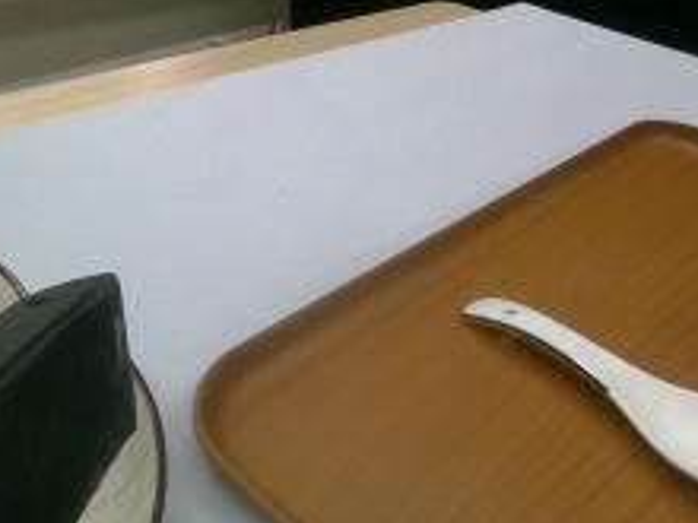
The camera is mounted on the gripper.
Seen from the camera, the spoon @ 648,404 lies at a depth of 22.4 cm.
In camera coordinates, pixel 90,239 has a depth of 31.1 cm.
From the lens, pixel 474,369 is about 25.3 cm away.
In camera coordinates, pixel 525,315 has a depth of 25.9 cm.
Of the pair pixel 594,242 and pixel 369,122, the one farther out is pixel 369,122.
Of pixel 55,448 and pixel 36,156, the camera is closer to pixel 55,448.
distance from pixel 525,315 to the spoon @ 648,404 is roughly 5.5 cm
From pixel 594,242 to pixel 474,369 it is 11.8 cm.
